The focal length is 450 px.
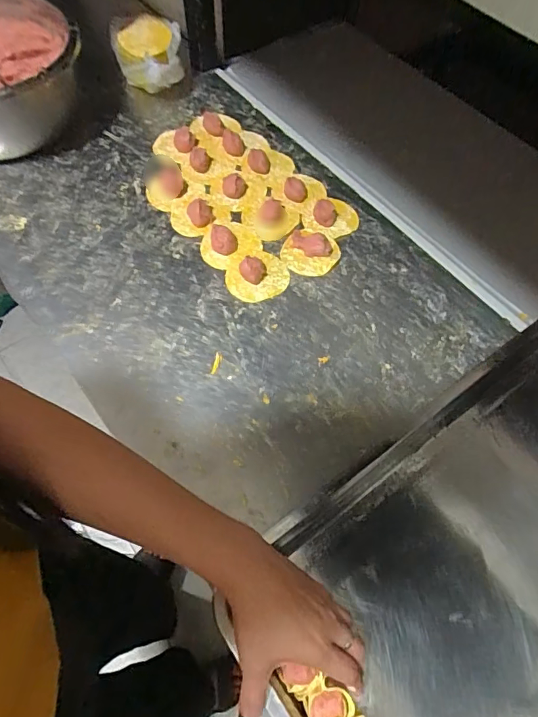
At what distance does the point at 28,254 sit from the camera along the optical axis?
2.012 ft

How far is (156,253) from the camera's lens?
24.43 inches

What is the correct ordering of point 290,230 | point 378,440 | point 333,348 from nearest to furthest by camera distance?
point 378,440, point 333,348, point 290,230

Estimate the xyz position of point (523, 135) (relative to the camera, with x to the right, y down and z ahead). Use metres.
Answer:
(0.441, -0.387, 0.762)

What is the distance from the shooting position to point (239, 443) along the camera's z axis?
0.50 m

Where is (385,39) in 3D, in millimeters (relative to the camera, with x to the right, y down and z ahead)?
(194, -527, 732)

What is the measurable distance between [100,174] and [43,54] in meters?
0.22

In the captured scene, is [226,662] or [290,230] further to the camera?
[226,662]

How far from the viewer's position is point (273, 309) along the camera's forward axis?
22.99 inches

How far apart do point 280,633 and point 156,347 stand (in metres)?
0.34

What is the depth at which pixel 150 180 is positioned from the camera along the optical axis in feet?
2.28

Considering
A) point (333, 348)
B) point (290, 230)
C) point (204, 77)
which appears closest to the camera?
point (333, 348)

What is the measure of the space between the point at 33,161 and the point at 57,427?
1.800ft

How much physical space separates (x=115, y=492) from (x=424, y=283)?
47.2 centimetres

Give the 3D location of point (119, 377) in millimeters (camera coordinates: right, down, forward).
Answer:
(-174, 22, 530)

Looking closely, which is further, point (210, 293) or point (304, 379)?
point (210, 293)

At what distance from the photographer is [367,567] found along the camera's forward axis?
0.45m

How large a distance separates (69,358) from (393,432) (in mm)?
386

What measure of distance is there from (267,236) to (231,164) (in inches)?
6.11

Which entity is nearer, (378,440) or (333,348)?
(378,440)

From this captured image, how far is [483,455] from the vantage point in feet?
2.82

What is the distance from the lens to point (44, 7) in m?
0.69

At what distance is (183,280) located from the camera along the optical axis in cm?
59.9
